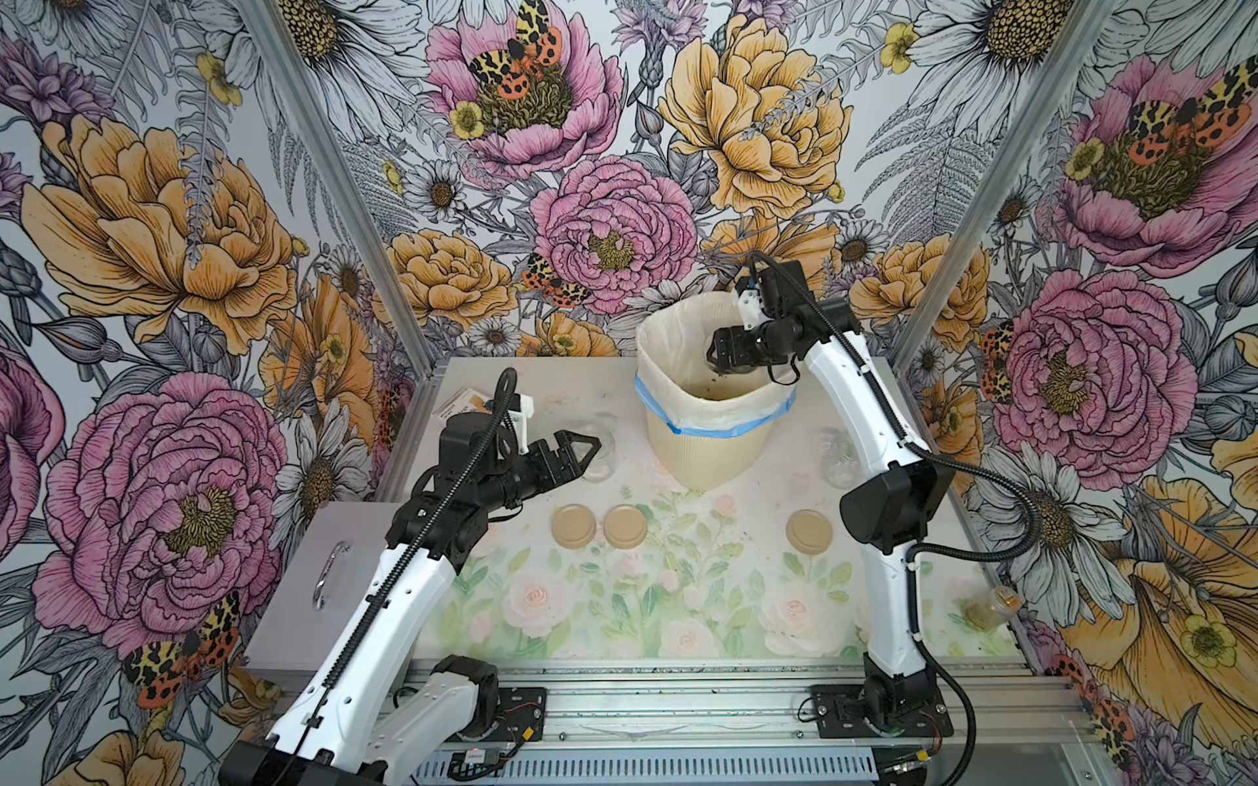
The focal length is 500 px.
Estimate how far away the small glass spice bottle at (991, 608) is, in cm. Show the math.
Edges: (963, 622), (1019, 594)
True size ≈ 9.8 cm
Size in pixels = √((1019 - 963)² + (622 - 594)²) = 63 px
Depth = focal length · true size / size in pixels = 500 · 9.8 / 63 = 77.8 cm
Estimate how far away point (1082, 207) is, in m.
0.76
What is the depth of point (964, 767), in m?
0.69
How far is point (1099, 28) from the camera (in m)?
0.73
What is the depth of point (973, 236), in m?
0.98
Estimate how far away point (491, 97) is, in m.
0.83
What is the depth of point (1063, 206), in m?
0.79
